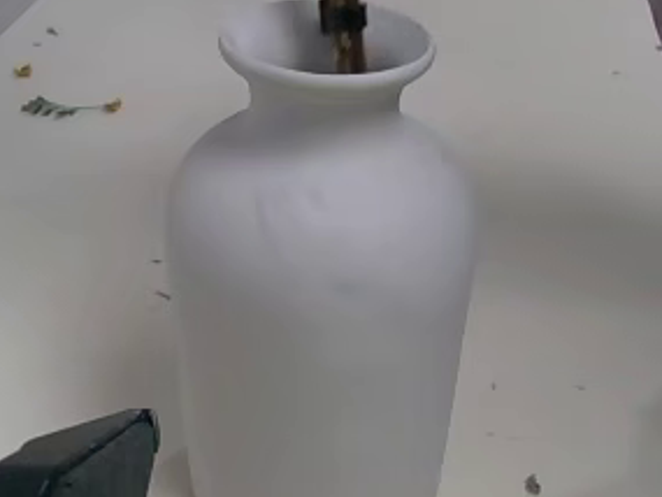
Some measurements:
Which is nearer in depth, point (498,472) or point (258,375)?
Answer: Of point (498,472) and point (258,375), nearest the camera position is point (258,375).
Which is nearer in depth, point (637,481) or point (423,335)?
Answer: Of point (637,481) and point (423,335), nearest the camera position is point (423,335).
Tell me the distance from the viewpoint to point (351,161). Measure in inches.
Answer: Measured from the camera, point (351,161) is 8 inches away.
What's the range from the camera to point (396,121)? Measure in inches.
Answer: Along the camera's viewing axis, point (396,121) is 8 inches out.
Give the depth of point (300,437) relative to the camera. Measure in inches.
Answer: Along the camera's viewing axis, point (300,437) is 8 inches out.
